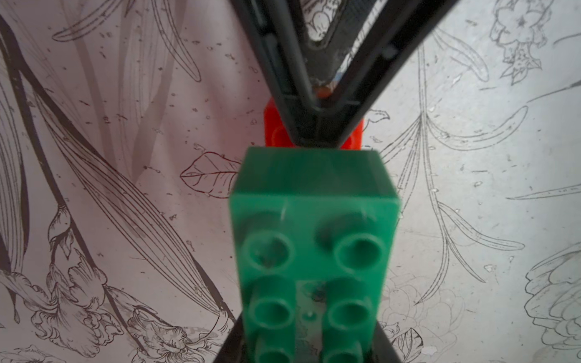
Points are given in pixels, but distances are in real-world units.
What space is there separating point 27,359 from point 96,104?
0.877 feet

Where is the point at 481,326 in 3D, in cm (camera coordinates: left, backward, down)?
(-14.5, -20.8, 10.3)

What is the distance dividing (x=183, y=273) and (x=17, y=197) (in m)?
0.112

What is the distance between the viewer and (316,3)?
12.1 cm

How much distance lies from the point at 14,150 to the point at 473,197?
0.881ft

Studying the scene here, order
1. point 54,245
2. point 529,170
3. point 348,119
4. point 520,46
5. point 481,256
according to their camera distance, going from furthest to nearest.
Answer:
point 54,245
point 481,256
point 529,170
point 520,46
point 348,119

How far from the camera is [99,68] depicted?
5.72 inches

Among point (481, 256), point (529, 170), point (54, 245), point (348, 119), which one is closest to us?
point (348, 119)

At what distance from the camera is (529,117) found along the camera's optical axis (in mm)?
133

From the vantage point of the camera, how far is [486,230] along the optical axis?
0.168 metres

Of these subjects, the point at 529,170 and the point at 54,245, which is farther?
the point at 54,245

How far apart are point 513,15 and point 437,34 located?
3.2cm

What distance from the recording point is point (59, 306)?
24.0cm

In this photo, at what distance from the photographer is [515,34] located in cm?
11.7

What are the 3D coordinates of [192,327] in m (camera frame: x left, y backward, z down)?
(0.078, -0.238, 0.109)

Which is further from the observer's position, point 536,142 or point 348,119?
point 536,142

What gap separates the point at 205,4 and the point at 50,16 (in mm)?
75

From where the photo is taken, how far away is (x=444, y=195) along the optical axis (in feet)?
0.523

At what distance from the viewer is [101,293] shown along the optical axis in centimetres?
22.7

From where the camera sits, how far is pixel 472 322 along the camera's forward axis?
207mm

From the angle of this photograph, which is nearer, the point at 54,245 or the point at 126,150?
the point at 126,150

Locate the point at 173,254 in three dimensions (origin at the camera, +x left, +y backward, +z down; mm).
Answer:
(80, -201, 46)
